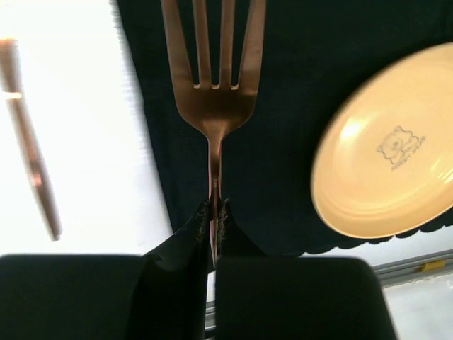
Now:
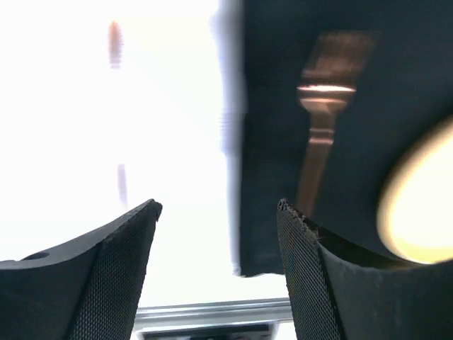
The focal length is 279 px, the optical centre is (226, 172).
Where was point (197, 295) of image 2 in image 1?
hidden
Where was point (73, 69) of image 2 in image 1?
out of view
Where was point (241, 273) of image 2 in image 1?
hidden
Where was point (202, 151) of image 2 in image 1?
[120, 148]
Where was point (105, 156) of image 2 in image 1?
[19, 164]
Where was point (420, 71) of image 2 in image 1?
[315, 48]
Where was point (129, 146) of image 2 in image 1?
[43, 151]
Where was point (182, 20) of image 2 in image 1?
[69, 14]
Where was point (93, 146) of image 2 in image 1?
[2, 154]
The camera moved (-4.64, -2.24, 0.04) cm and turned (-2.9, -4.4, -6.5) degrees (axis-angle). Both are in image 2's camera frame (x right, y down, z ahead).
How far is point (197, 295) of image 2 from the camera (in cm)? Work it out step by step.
Match in image 1: hidden, so can't triangulate
Depth by eye ≈ 36.7 cm
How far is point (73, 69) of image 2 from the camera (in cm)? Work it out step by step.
Match in image 1: out of view, so can't triangulate
Depth by eye ≈ 18.9 cm
